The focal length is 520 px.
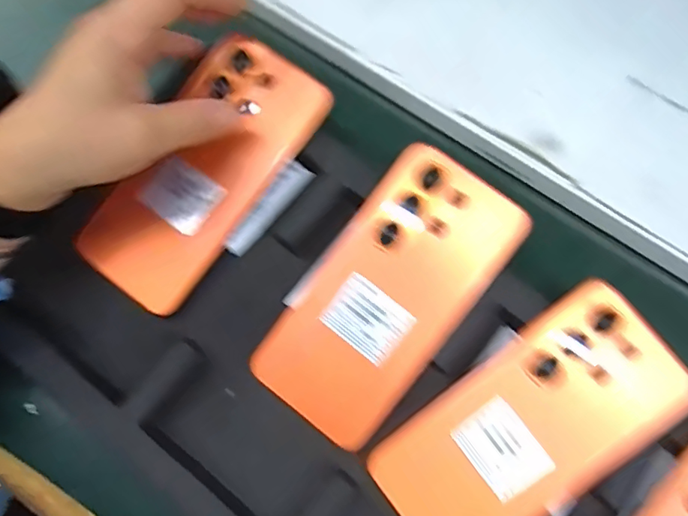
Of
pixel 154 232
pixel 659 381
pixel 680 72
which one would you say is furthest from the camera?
pixel 680 72

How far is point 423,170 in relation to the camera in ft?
0.98

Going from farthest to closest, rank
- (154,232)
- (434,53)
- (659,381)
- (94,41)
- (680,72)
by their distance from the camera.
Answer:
(434,53) → (680,72) → (154,232) → (659,381) → (94,41)

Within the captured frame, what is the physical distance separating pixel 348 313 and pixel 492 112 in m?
0.21

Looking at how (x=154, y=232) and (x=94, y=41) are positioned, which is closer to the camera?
(x=94, y=41)

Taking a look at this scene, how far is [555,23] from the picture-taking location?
37.6cm

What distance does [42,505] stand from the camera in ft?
0.98

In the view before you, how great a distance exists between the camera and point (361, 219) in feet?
1.00

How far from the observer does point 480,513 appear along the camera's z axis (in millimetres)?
281

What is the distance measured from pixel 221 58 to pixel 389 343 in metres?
0.20

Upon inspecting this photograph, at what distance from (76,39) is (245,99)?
0.329 ft

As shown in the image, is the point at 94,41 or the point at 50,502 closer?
the point at 94,41

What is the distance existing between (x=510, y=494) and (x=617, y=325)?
10.8 cm

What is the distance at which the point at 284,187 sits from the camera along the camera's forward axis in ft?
1.11

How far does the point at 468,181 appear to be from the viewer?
11.73 inches

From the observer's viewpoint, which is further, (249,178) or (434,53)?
(434,53)

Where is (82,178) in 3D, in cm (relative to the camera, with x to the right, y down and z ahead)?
(-13.2, -4.0, 25.9)

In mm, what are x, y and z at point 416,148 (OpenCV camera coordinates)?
(42, -64, 303)

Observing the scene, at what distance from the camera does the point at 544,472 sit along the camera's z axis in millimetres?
278

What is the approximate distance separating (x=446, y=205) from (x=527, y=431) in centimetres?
13.2

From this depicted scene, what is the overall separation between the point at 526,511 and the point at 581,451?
0.04m

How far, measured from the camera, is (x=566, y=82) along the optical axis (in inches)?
14.67

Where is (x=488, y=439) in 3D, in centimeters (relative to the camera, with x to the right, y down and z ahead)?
(7.9, 9.9, 28.4)
